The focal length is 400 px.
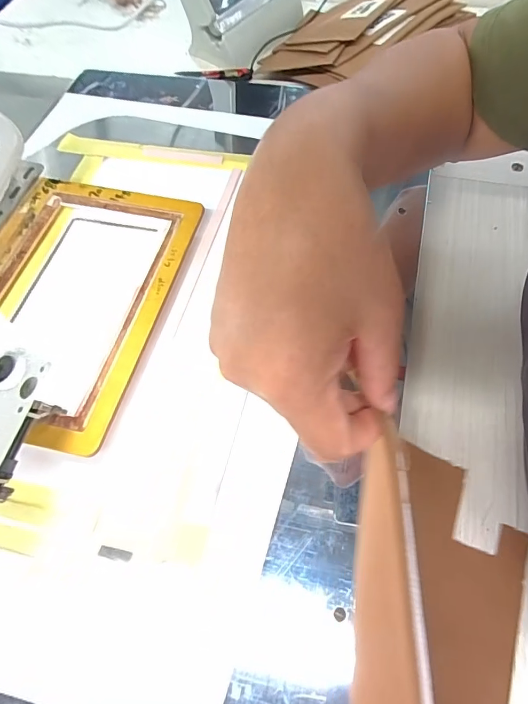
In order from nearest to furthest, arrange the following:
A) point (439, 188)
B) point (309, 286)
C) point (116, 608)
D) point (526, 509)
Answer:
point (309, 286) < point (526, 509) < point (116, 608) < point (439, 188)

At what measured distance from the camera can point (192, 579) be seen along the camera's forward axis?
29.0 cm

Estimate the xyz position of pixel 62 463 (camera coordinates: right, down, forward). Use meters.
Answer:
(-0.137, 0.073, 0.332)

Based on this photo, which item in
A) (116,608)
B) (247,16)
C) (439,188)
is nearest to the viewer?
(116,608)

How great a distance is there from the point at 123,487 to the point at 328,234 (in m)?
0.254

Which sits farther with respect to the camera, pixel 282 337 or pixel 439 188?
pixel 439 188

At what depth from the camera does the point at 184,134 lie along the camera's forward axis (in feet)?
1.476

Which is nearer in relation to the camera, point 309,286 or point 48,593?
point 309,286

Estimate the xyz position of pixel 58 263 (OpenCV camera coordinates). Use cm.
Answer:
(-18.6, -9.2, 41.0)

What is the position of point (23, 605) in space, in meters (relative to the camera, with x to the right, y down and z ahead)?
(-0.144, 0.154, 0.312)

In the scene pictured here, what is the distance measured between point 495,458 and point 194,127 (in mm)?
445

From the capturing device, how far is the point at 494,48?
20.3 cm

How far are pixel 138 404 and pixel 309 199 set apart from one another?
24.5cm

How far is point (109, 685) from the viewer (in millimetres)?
284

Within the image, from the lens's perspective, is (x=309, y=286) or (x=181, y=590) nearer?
(x=309, y=286)

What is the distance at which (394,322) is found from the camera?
0.500 ft

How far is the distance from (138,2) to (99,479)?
2.304ft

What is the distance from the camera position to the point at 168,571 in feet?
0.970

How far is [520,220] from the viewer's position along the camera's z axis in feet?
1.104

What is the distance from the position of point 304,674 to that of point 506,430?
20.3 cm

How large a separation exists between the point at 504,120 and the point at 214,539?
13.52 inches

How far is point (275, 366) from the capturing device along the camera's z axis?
0.140 m

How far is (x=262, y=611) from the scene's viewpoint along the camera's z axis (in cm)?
27.6
